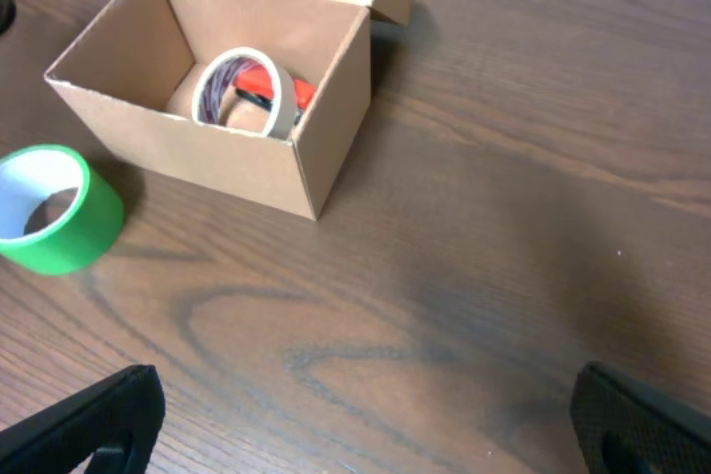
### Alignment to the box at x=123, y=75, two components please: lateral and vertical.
Left 7.9in, up 1.8in.

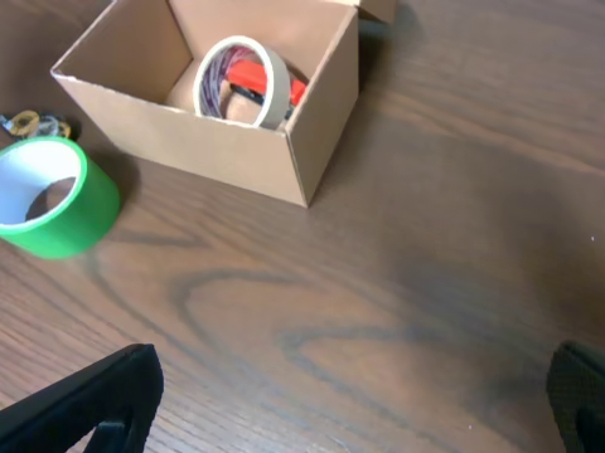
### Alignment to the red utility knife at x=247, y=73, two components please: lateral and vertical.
Left 3.9in, up 1.6in.

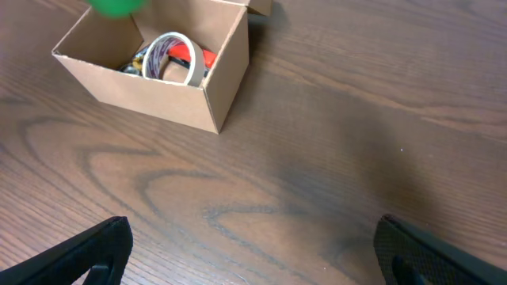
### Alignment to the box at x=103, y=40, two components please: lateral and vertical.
Left 8.0in, up 2.0in.

